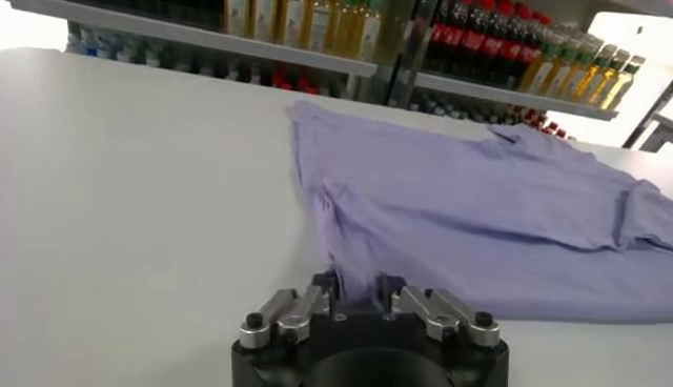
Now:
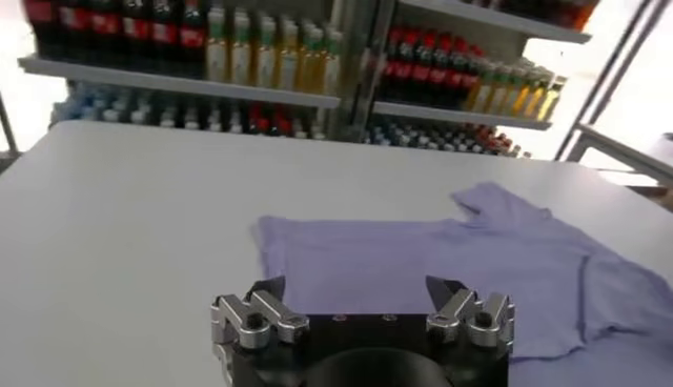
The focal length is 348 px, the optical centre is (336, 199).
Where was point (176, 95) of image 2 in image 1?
[189, 51]
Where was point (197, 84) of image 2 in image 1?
[213, 37]
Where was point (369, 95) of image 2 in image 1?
[411, 65]
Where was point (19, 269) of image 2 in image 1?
out of view
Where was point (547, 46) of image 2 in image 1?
[620, 22]
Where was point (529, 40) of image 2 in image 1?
[598, 14]
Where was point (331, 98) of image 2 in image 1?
[366, 64]
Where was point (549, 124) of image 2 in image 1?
[614, 114]
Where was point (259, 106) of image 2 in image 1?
[282, 69]
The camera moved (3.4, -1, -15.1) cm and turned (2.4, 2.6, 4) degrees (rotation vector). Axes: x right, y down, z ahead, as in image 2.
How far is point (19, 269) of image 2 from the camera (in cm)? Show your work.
Match in image 1: out of view, so can't triangulate
Depth by eye ≈ 30.5 cm
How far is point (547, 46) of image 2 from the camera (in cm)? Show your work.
Match in image 1: (620, 22)
Lens distortion: small
With the camera's turn undone = (620, 22) rotated by (-2.4, -2.6, -4) degrees = (578, 28)
Parallax in x = 578 - 547 = 31 px
Pixels from centre = 578 - 336 = 242 px
Depth = (focal length · move right - pixels from centre · move ahead) / parallax = (348 · 3.4 - 242 · (-15.1)) / 31 = (1183.2 - (-3654.2)) / 31 = 4837.4 / 31 = 156.0 cm
